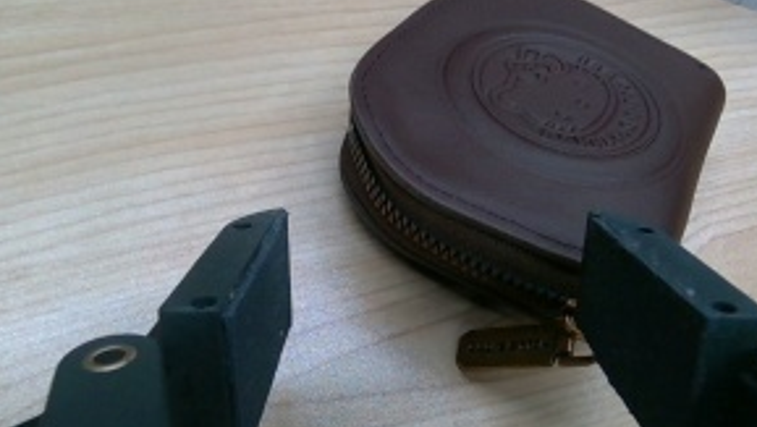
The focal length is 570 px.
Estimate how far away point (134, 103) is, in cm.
16.3
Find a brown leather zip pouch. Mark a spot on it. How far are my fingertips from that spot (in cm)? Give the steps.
Where the fingertips would meet: at (431, 258), depth ≈ 11.4 cm
Brown leather zip pouch: at (535, 113), depth ≈ 13.8 cm
Forward = object depth − fingertip depth = 13.8 − 11.4 = 2.4 cm
Right of the fingertips ≈ 2.8 cm
Down from the fingertips ≈ -3.3 cm
Distance = √(forward² + right² + down²) = √(2.4² + 2.8² + (-3.3)²) = 4.9 cm
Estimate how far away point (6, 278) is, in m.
0.127
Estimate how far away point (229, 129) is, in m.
0.162
